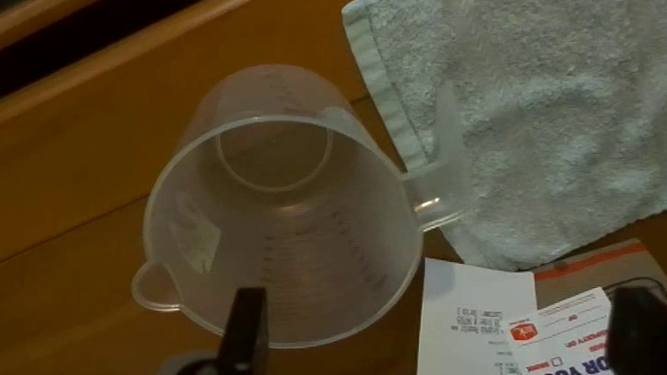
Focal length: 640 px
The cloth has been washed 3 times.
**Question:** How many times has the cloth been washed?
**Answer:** The cloth has been washed 3 times.

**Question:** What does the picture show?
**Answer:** A clear plastic measuring jug lies on a wooden surface beside a pale cloth and some printed papers, with dark gripper fingers at the bottom edge.

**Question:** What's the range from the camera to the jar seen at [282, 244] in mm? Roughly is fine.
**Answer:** Maybe 394 millimeters.

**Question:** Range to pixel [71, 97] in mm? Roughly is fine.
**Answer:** 387 millimeters or so.

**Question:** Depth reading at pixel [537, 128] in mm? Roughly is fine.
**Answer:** Roughly 422 millimeters from the viewpoint.

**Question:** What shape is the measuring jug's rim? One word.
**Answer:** Round

